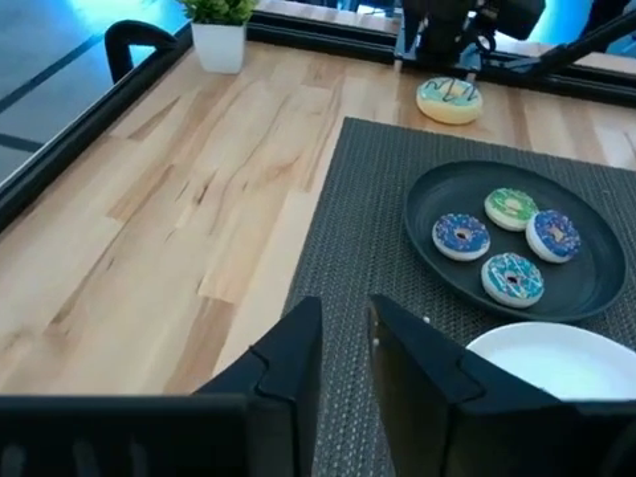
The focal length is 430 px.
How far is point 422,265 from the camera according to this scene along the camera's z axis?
0.382 metres

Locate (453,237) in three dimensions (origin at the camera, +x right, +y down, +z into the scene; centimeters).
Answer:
(11.9, 0.0, 38.0)

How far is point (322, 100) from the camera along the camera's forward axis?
22.36 inches

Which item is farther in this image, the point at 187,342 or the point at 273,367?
the point at 187,342

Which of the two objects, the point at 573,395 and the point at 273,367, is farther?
the point at 573,395

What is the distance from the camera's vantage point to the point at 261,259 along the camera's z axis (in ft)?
1.224

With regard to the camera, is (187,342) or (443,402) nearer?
(443,402)

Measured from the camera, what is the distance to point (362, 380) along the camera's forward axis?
30.4 cm

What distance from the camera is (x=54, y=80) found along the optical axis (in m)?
2.169

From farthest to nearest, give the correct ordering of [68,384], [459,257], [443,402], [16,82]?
1. [16,82]
2. [459,257]
3. [68,384]
4. [443,402]

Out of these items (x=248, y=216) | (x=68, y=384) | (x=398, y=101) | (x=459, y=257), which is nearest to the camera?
(x=68, y=384)

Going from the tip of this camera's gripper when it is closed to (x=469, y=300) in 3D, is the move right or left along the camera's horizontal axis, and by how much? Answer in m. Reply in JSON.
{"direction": "right", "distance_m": 0.111}

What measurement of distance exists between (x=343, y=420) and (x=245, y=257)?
0.521 ft

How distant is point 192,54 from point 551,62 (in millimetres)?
514

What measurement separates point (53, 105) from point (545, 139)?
86.48 inches

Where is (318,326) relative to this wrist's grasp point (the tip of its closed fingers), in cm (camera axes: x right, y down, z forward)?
(-0.8, -0.2, -2.2)

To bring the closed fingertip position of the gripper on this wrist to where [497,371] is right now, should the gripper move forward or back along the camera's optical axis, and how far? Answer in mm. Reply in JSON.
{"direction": "back", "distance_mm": 42}

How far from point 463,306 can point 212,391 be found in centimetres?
32.8

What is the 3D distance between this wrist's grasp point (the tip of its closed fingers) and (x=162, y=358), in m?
0.235

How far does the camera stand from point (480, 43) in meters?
0.633

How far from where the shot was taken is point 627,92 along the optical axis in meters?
0.623

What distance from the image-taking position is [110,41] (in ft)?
1.934

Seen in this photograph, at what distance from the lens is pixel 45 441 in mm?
35

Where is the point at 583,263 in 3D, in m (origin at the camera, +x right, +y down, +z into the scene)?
(0.240, 0.022, 0.389)

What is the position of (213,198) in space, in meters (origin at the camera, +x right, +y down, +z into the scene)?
(-0.103, -0.040, 0.422)

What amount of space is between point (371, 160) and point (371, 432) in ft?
0.977

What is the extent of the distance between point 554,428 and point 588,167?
570 millimetres
